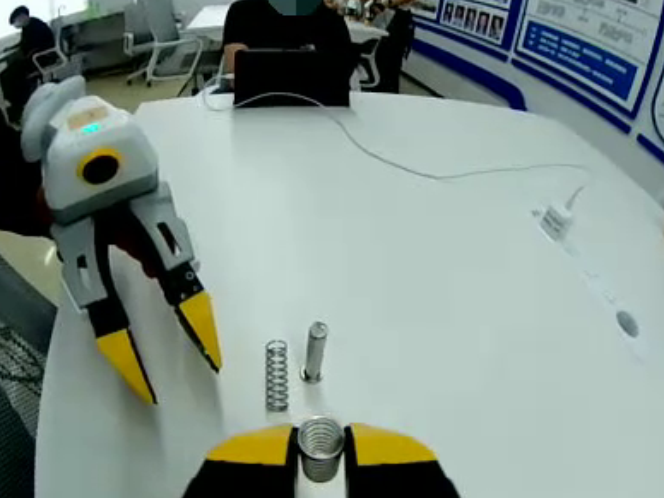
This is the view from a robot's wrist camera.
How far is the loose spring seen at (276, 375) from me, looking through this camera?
24.3cm.
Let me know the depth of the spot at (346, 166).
49.2cm.
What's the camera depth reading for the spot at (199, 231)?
35.7cm.
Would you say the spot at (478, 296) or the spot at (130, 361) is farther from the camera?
The spot at (478, 296).
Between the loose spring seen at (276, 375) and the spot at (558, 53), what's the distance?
272.8cm.
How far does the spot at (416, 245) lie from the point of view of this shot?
37.8cm.
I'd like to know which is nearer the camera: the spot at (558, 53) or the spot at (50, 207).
The spot at (50, 207).
